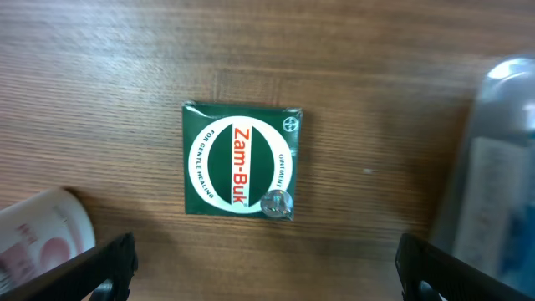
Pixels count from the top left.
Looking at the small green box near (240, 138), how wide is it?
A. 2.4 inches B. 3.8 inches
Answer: A
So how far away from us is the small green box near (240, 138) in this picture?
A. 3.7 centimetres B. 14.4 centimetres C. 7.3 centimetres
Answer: B
